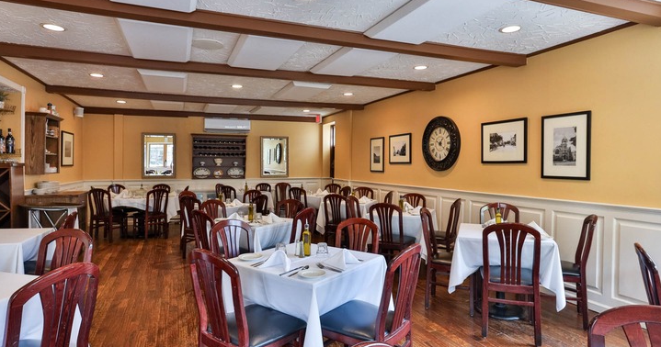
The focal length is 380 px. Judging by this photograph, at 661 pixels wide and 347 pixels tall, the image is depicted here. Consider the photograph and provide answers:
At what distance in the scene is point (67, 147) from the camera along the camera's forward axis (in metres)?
7.21

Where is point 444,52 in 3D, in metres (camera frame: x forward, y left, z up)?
(4.15, -1.23, 1.31)

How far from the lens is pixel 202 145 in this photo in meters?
9.37

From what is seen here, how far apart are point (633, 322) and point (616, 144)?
10.2 feet

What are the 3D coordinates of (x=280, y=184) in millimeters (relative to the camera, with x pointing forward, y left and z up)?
(8753, 1140, -262)

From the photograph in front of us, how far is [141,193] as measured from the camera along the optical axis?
289 inches

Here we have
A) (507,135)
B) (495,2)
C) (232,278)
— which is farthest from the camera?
(507,135)

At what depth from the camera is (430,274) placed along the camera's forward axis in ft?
12.6

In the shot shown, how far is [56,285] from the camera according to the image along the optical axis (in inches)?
61.4

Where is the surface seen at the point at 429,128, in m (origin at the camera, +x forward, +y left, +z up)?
(6.14, -1.58, 0.71)

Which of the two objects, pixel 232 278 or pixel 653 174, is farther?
pixel 653 174

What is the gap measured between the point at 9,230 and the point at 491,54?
514 cm

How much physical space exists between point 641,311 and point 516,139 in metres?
3.79

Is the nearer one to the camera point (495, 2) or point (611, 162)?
point (495, 2)

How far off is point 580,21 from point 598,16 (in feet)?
0.45

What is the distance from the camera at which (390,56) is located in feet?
14.7

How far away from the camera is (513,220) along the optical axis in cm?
467

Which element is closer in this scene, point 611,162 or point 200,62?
point 611,162

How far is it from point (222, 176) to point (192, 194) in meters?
3.38

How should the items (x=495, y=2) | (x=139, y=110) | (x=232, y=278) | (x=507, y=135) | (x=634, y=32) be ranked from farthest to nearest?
(x=139, y=110)
(x=507, y=135)
(x=634, y=32)
(x=495, y=2)
(x=232, y=278)

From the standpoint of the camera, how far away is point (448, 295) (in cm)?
415

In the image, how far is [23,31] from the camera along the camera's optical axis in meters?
3.68

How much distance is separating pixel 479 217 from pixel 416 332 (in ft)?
8.09
